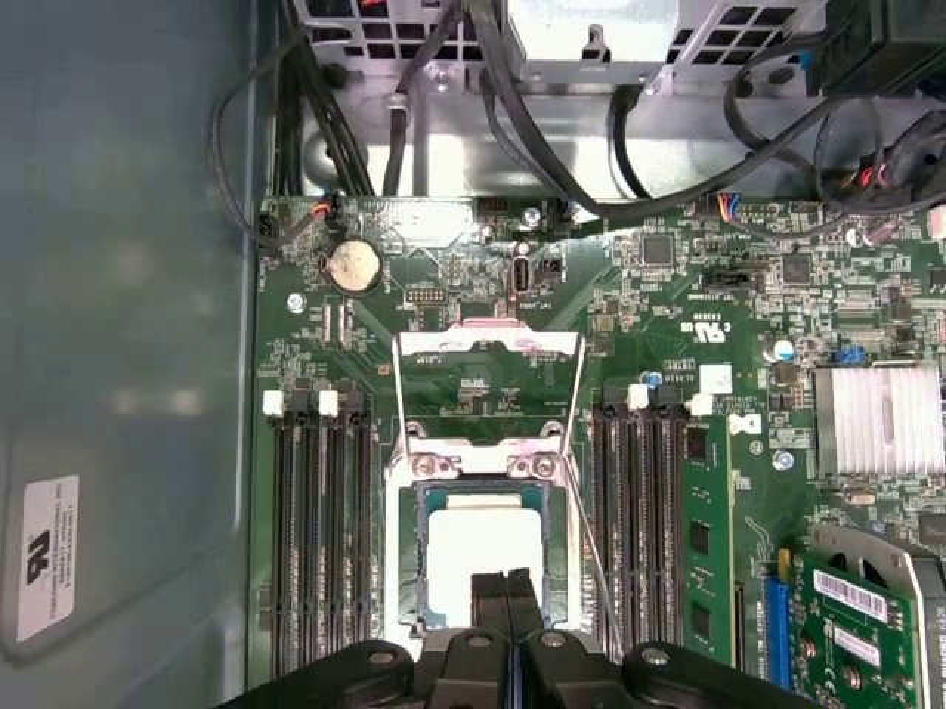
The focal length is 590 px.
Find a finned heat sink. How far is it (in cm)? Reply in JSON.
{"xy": [881, 423], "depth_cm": 22.7}
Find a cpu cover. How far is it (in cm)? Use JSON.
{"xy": [488, 387], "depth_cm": 23.4}
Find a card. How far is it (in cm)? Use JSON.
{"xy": [871, 622], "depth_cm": 17.6}
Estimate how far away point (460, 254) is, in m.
0.238
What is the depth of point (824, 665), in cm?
19.8
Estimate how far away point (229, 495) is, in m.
0.213
